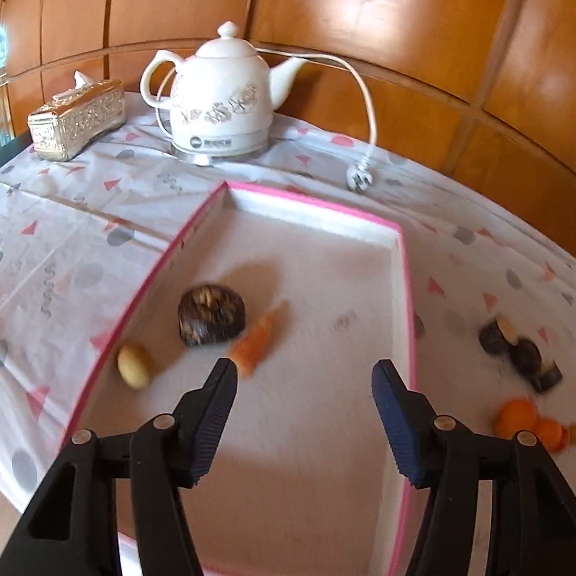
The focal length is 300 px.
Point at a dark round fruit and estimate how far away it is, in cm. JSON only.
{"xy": [211, 313], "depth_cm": 17.9}
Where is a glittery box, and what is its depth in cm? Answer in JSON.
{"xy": [81, 114], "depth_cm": 31.2}
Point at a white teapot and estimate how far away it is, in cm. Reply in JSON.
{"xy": [225, 97], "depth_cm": 29.1}
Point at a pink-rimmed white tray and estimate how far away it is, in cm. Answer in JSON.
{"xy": [305, 490], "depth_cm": 14.0}
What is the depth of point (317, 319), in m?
0.221
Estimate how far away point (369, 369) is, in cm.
20.1
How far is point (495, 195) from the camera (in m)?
0.410
